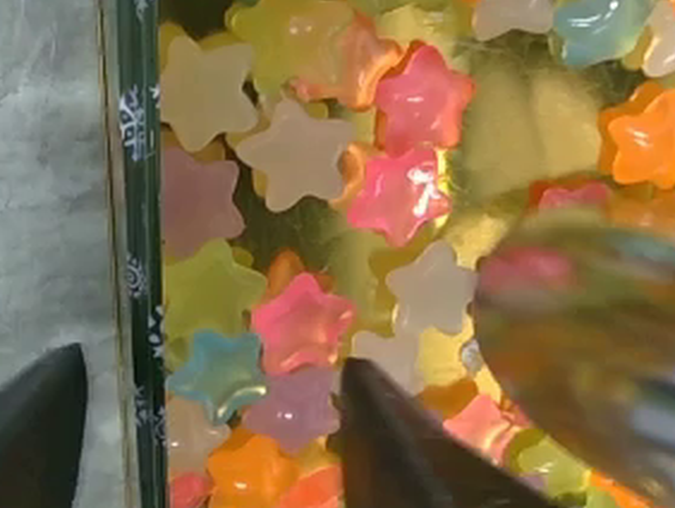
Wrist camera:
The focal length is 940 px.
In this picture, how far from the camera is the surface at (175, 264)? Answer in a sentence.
The z-distance from the camera to the surface at (175, 264) is 17.7cm.
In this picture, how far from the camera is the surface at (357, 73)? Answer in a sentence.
The z-distance from the camera to the surface at (357, 73) is 17.6cm.
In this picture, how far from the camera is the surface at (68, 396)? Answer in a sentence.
The z-distance from the camera to the surface at (68, 396) is 13.3cm.
